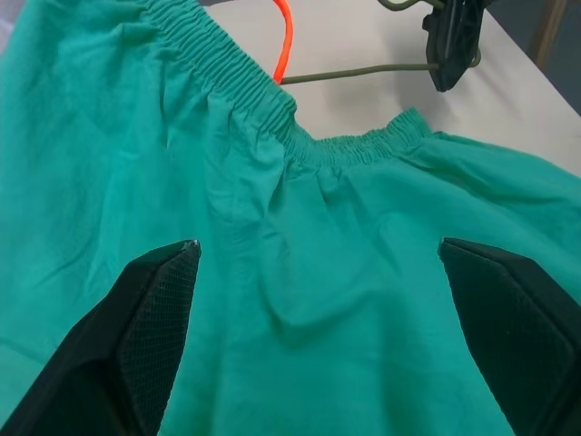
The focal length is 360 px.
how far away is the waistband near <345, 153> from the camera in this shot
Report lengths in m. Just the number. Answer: 0.218
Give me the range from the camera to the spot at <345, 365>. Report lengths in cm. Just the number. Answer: 16.0
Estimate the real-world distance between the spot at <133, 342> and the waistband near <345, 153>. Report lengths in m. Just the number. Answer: 0.178
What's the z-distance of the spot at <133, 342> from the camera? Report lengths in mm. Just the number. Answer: 63
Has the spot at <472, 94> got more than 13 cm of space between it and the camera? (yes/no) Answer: yes
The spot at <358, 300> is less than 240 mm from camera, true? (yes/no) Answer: yes
